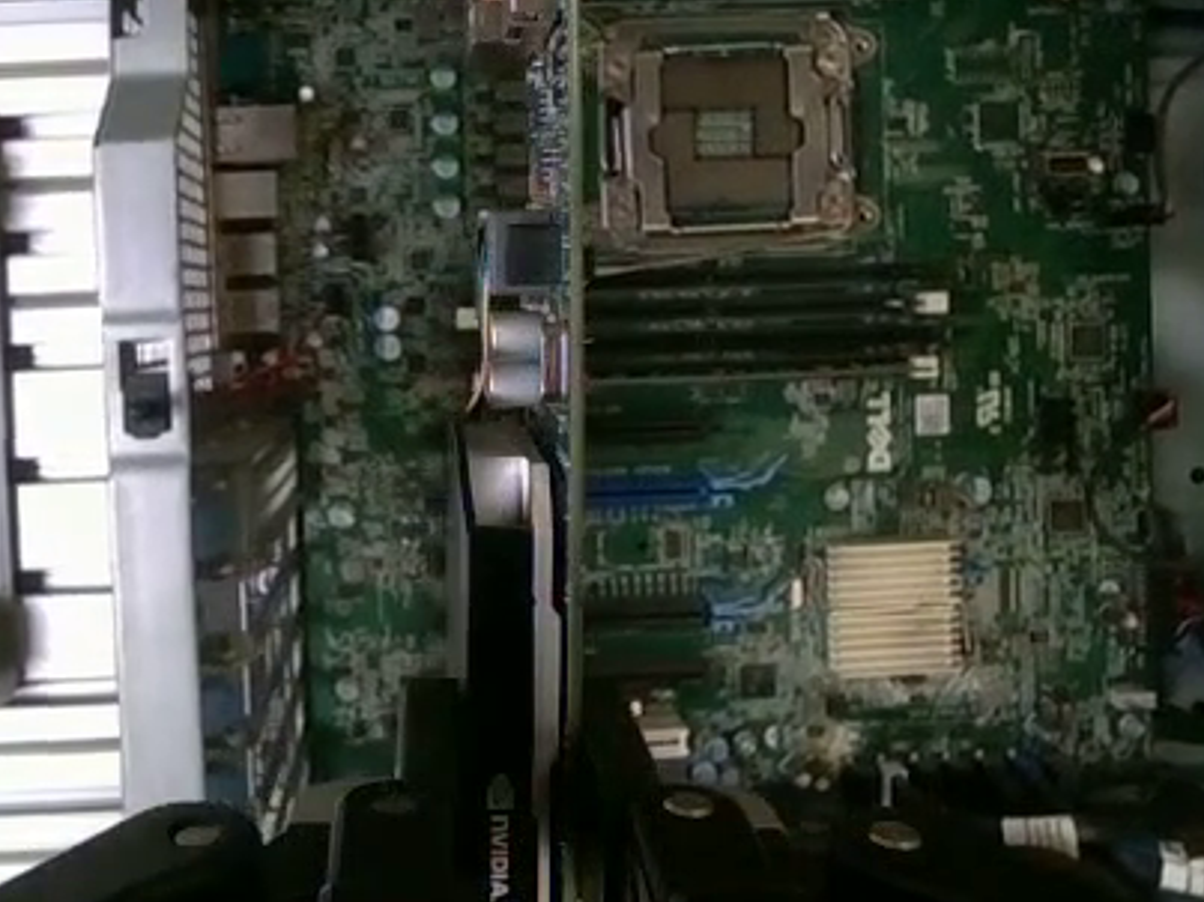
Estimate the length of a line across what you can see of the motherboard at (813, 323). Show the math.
Physical size ≈ 28.4 cm
Edges: (291, 352), (1145, 305)
Apparent size = √((1145 - 291)² + (352 - 305)²) = 855 px
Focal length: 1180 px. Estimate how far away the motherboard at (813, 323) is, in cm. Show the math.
Depth = focal length · physical size / apparent size = 1180 · 28.4 / 855 = 39.2 cm
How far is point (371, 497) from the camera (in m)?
0.389
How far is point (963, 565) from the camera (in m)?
0.393
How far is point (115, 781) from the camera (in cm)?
41.4
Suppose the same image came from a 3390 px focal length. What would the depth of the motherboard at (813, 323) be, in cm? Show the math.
Depth = focal length · physical size / apparent size = 3390 · 28.4 / 855 = 112.6 cm
